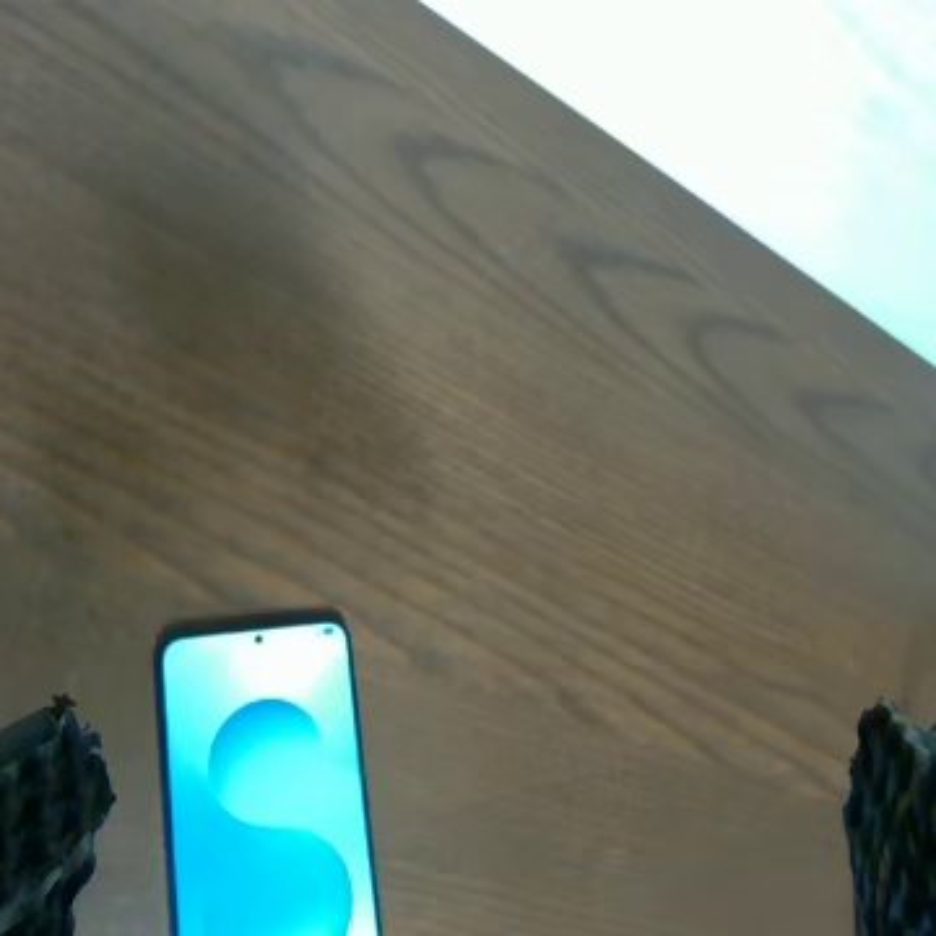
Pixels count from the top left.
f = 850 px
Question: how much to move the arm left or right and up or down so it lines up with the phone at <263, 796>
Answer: 8.1 centimeters left; 17.3 centimeters down

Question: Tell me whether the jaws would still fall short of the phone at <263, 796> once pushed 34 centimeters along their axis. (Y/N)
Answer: N

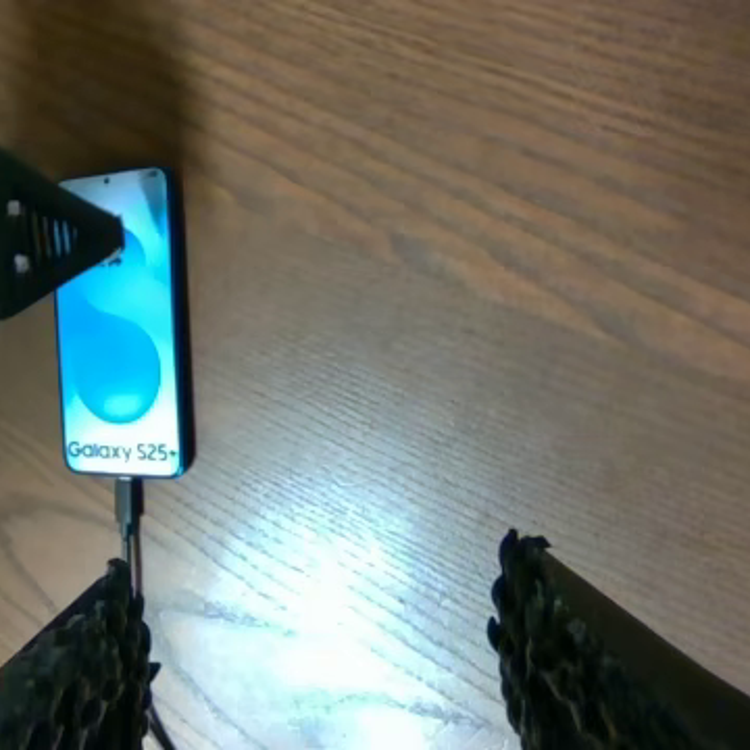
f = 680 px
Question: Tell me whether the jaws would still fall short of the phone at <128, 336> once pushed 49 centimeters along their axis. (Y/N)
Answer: N

